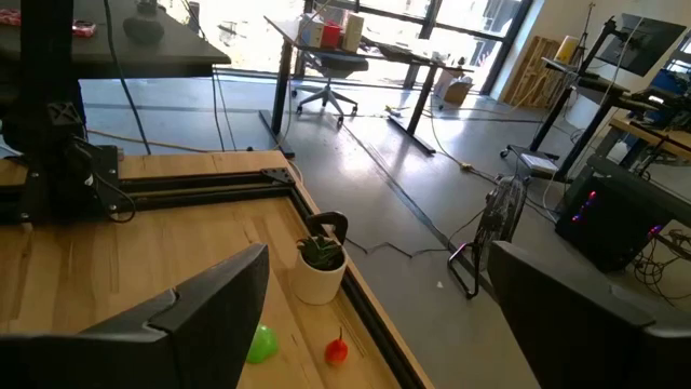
Operator: In the camera's frame, with x forward, y left, z up, what is the (x, y, z) position of the potted plant in inches?
Robot: (20.1, 1.8, -4.0)
